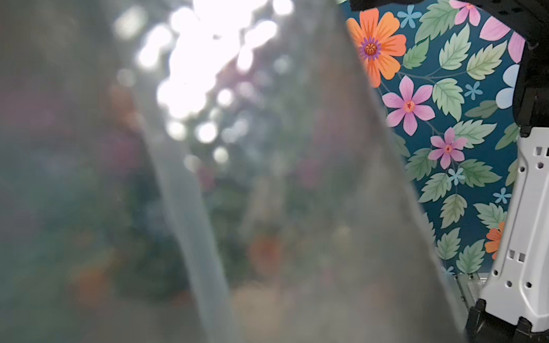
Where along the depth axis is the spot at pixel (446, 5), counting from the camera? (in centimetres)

approximately 56.9 centimeters

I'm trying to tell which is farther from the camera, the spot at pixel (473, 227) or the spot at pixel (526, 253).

the spot at pixel (473, 227)

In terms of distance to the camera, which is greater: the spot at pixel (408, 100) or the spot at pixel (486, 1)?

the spot at pixel (408, 100)

